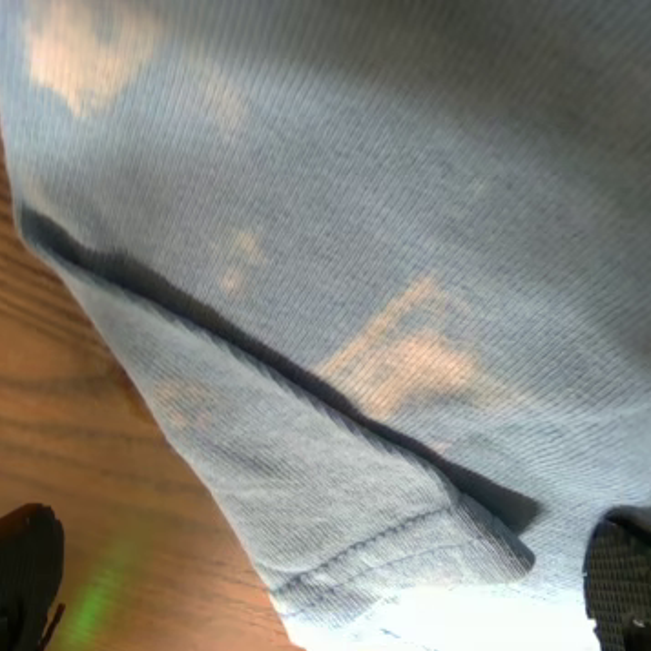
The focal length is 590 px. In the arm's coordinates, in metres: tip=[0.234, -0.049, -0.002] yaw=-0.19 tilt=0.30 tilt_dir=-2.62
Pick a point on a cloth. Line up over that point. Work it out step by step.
Cloth: pixel (476, 245)
Going straight down, the gripper lands at: (339, 486)
Offset right in the image ≈ 0.016 m
Offset up in the image ≈ 0.051 m
Image right, in the arm's axes = (cos(yaw), sin(yaw)) = (cos(-0.19), sin(-0.19)) = (0.982, -0.189)
Image up, in the arm's axes = (-sin(yaw), cos(yaw)) = (0.189, 0.982)
Move = offset right × image right + offset up × image up = 0.016 × (0.982, -0.189) + 0.051 × (0.189, 0.982) = (0.025, 0.047) m
New position = tip + move = (0.234, -0.049) + (0.025, 0.047) = (0.259, -0.002) m
Distance to move = √(0.025² + 0.047²) = 0.053 m
Already lined up (within 0.02 m)? 0.053 ≥ 0.02, so no
